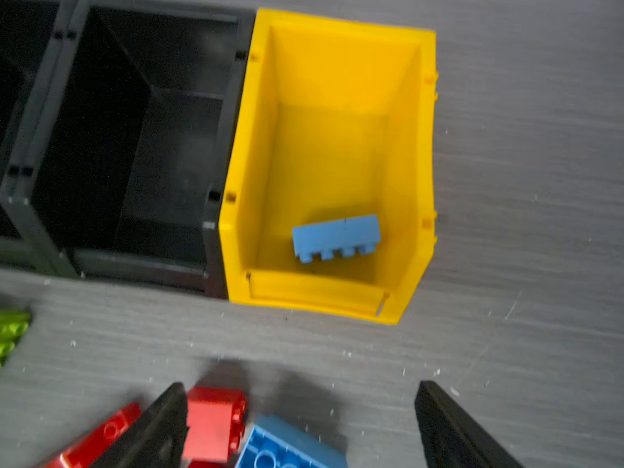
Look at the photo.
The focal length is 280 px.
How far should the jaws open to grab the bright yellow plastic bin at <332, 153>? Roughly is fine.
118 millimeters
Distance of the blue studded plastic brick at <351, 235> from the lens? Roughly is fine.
202 millimeters
